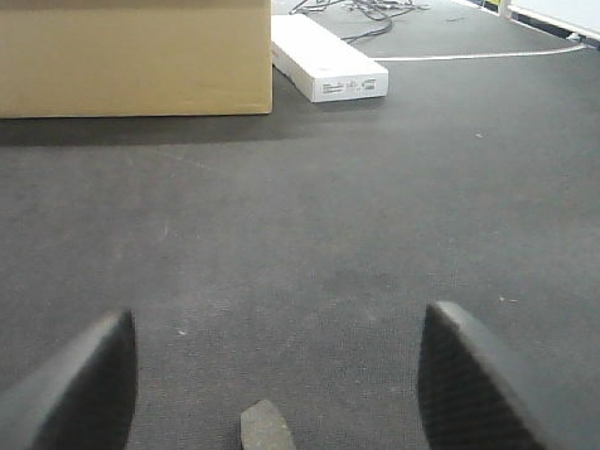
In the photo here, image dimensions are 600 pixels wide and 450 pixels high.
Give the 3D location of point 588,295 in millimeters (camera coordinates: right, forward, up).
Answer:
(250, 555, -61)

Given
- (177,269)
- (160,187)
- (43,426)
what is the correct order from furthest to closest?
(160,187)
(177,269)
(43,426)

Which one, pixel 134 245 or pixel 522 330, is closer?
pixel 522 330

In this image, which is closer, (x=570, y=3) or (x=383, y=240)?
(x=383, y=240)

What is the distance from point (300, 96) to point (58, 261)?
59.0cm

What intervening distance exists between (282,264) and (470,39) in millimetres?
1096

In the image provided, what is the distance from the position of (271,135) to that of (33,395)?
83.6 centimetres

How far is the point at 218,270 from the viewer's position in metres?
0.585

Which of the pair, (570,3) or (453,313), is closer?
(453,313)

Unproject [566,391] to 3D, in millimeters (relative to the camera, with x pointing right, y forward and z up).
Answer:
(187, 453, -116)

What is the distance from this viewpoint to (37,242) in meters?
0.626

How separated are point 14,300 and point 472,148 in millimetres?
609

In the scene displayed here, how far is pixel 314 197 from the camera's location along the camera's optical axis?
725 millimetres

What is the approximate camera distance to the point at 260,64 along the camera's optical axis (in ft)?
3.097

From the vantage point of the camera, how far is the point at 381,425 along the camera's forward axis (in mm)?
423

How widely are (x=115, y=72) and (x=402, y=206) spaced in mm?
497

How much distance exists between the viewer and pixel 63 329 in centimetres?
50.3

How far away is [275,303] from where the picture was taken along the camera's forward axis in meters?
0.539

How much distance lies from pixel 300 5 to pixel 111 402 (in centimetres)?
199.4

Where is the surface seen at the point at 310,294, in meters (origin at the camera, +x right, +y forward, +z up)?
(0.010, 0.551, -0.061)

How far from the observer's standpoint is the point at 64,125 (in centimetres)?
93.6

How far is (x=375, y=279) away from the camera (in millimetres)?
575

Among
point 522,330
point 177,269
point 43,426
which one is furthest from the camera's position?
point 177,269
